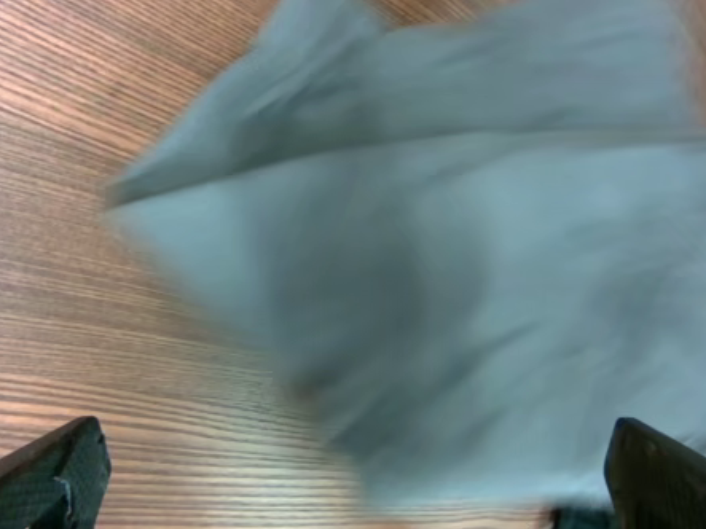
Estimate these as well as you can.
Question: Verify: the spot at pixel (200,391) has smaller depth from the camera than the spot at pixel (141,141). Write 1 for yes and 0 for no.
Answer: 0

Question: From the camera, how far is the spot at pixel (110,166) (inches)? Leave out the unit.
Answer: 9

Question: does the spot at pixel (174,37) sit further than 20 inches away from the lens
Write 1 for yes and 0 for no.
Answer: 0

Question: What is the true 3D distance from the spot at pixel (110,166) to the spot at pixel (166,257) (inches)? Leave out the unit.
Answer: 2

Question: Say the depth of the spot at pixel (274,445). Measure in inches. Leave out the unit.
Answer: 14

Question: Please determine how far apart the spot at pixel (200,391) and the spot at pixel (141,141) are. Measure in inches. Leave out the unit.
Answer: 6

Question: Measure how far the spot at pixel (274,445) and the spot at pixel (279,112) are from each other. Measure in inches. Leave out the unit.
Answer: 9

